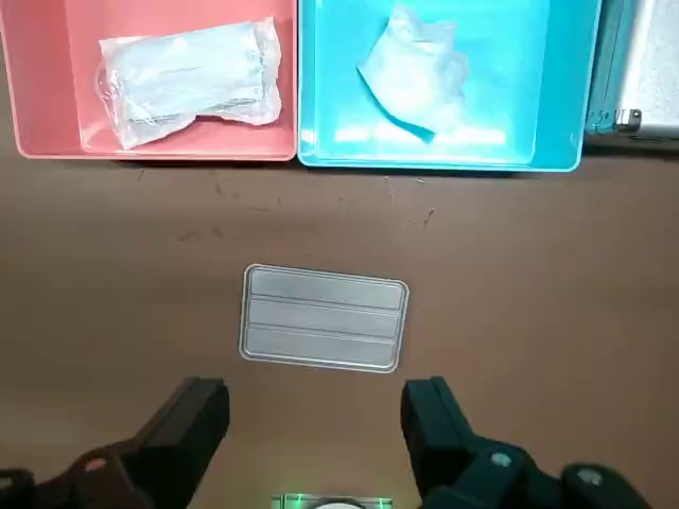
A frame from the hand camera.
Question: In the real world, how wide is the small metal tray located at column 305, row 317?
Answer: roughly 0.146 metres

Question: the depth at the small metal tray located at column 305, row 317?
Answer: roughly 0.605 metres

Question: I need the length of the small metal tray located at column 305, row 317.
Answer: roughly 0.238 metres

Question: Estimate the camera's range to the pink box.
Answer: roughly 0.501 metres

Question: Distance between the small metal tray located at column 305, row 317 and the pink box located at column 50, row 36 please
Answer: roughly 0.482 metres

